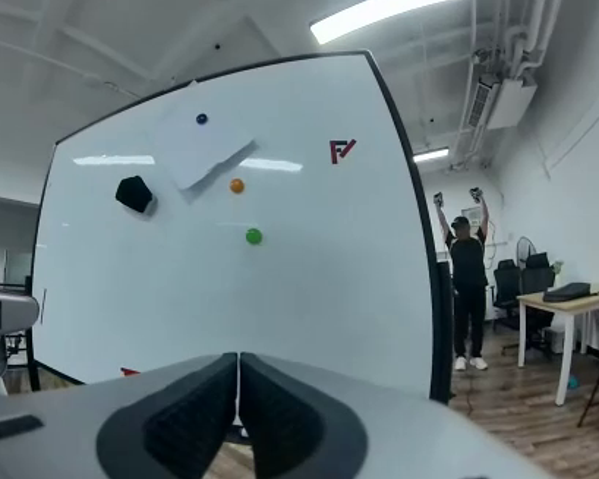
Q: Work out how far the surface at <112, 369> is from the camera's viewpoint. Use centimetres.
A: 37.8 centimetres
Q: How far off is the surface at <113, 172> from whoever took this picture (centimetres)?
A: 48.3 centimetres
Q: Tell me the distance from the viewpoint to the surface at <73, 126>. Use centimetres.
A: 212.0 centimetres
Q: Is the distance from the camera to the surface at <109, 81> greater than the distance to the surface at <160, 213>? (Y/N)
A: Y
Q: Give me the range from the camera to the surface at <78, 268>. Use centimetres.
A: 43.0 centimetres
